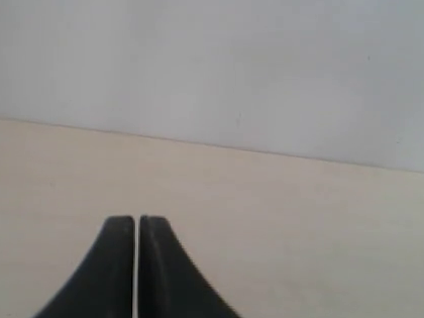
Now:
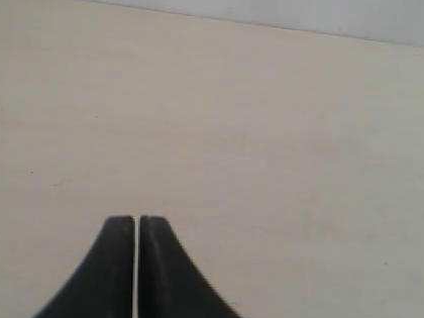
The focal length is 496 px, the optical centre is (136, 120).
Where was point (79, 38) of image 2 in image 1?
[59, 165]
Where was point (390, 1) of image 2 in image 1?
[347, 124]
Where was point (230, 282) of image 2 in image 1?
out of view
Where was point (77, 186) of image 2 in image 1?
out of view
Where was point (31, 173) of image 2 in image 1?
[8, 316]
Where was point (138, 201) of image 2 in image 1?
out of view
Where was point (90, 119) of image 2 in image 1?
[67, 253]
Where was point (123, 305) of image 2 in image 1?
on the gripper
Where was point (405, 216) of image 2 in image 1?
out of view
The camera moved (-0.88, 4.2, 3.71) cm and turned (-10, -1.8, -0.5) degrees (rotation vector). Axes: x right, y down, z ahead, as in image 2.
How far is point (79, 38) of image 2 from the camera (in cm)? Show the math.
Match in image 1: (59, 165)
Lens distortion: small
Corrected for the turn = (59, 165) rotated by (10, 1.8, 0.5) degrees = (75, 78)
Shift in y = 78 - 38 = 40 px
Pixels from centre = 78 - 120 = -42 px
Depth = (focal length * move down - pixels from centre * move ahead) / shift = (496 * 4.2 - (-42) * 3.71) / 40 = (2083.2 - (-155.82)) / 40 = 2239.02 / 40 = 56.0 cm
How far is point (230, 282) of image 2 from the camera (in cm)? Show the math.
Match in image 1: out of view, so can't triangulate
Estimated depth: about 32.8 cm
